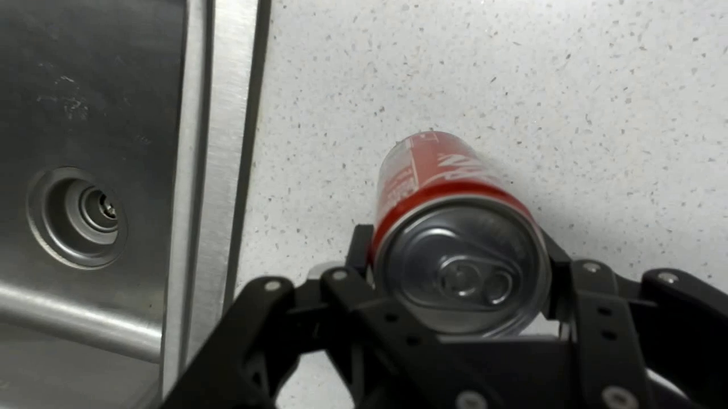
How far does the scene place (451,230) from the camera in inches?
5.20

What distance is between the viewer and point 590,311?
0.10m

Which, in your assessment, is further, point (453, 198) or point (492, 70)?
point (492, 70)

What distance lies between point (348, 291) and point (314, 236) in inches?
6.40

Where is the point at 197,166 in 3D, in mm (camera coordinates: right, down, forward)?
(-103, -24, 253)

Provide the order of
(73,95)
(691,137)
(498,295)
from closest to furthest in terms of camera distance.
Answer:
(498,295), (691,137), (73,95)

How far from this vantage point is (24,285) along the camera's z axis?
1.464 ft

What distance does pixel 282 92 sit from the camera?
9.93 inches

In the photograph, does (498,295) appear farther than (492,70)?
No

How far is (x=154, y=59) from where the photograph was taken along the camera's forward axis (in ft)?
1.23

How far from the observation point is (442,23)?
0.23 metres

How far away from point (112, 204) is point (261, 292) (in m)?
0.38

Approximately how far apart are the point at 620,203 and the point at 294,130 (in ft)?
0.66

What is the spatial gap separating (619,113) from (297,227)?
7.99 inches

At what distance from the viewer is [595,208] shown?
0.826 ft

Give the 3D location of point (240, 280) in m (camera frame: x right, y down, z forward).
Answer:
(-0.087, 0.052, 0.289)

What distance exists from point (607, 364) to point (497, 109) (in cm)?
18.7

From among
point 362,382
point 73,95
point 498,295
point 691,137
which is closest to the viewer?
point 362,382

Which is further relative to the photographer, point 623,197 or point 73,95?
point 73,95

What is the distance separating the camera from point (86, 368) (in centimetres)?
39.9

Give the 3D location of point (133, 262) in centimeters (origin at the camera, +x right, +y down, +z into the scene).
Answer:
(-23.9, 5.8, 42.7)

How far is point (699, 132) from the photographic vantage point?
0.23 m

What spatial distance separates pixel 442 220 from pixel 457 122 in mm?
129
